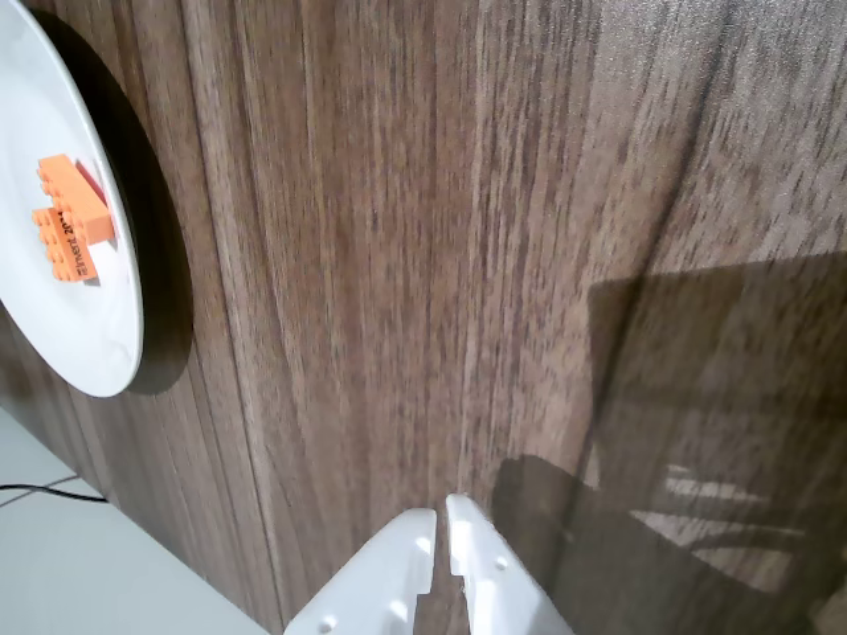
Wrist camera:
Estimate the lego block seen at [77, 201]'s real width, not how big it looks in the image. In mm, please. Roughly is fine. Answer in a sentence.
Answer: The lego block seen at [77, 201] is roughly 16 millimeters across.
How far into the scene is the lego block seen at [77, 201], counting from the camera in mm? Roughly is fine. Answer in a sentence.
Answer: The depth of the lego block seen at [77, 201] is 191 millimeters.
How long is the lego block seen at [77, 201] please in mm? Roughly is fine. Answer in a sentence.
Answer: Along its longest axis, the lego block seen at [77, 201] measures 41 millimeters.
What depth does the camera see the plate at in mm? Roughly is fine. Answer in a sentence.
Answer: In camera coordinates, the plate has a depth of 252 millimeters.
